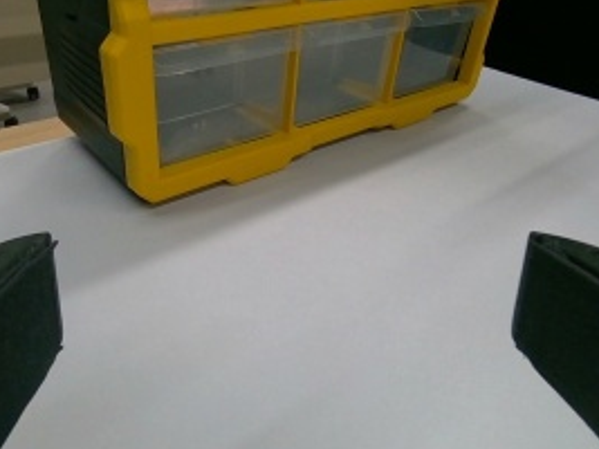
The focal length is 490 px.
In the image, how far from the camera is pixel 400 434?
210 millimetres

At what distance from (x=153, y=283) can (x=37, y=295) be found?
196 mm

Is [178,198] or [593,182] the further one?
[593,182]

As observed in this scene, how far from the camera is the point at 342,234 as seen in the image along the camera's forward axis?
325 millimetres

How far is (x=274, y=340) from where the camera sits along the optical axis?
0.243 meters

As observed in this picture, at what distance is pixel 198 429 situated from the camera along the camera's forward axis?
0.649ft

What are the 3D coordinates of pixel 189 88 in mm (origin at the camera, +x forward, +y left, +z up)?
(310, 72, 88)

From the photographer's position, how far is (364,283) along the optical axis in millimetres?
287

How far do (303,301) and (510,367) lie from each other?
0.103 m

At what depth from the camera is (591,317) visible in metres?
0.081

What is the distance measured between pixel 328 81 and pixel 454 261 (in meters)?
0.179

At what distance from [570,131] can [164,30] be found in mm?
414

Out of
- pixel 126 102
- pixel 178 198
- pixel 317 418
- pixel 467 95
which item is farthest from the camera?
pixel 467 95

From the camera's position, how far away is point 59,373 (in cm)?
21.0

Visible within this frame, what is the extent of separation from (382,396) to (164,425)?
0.097 m

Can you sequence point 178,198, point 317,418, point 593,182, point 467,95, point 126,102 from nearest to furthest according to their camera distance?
point 317,418 < point 126,102 < point 178,198 < point 593,182 < point 467,95

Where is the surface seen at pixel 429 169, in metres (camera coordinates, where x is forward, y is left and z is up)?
(0.414, -0.104, 0.045)

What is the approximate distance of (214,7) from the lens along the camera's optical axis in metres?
0.292

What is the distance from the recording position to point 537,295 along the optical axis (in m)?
0.092

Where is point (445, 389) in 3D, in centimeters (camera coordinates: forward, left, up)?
(23.1, -6.5, -7.5)

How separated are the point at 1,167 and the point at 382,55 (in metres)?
0.328

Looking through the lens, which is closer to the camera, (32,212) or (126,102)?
(126,102)

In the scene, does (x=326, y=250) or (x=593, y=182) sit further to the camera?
(x=593, y=182)
